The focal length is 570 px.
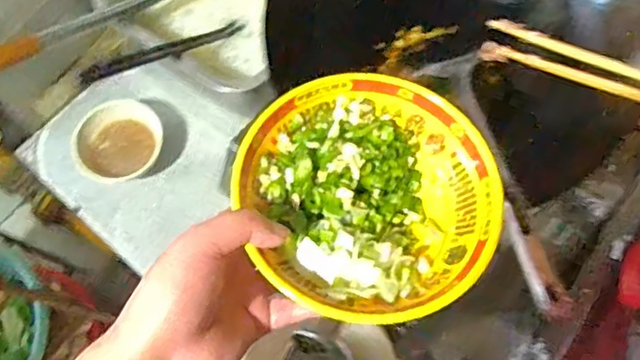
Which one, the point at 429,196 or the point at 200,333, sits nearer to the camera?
the point at 200,333

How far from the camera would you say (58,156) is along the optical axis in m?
0.792

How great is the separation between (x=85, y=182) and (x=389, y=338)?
0.443 meters

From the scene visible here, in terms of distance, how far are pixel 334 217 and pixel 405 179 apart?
67mm

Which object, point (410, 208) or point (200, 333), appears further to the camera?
point (410, 208)

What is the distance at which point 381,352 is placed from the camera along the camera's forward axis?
25.10 inches

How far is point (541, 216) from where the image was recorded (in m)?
0.726

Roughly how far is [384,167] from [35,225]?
111.3cm

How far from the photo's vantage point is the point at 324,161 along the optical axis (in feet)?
1.294

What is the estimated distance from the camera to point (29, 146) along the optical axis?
2.668 feet

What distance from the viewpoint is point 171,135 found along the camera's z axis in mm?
784

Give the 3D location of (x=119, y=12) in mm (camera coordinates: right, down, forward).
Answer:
(-250, -208, 712)

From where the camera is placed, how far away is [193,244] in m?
0.323

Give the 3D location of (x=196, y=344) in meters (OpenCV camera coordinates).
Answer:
(-0.069, 0.092, 0.320)

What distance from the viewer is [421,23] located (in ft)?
2.190

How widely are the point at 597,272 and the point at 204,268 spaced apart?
1.777ft

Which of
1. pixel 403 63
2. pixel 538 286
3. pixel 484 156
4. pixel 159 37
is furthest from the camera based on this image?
pixel 159 37

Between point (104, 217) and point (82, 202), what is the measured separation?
34mm

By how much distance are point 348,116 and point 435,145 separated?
66 mm

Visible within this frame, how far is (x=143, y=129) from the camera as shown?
0.795 metres

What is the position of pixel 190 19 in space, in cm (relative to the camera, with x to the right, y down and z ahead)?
(-17.1, -21.3, 75.9)

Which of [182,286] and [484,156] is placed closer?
[182,286]

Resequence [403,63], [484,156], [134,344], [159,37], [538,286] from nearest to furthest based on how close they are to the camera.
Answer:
[134,344] < [484,156] < [538,286] < [403,63] < [159,37]
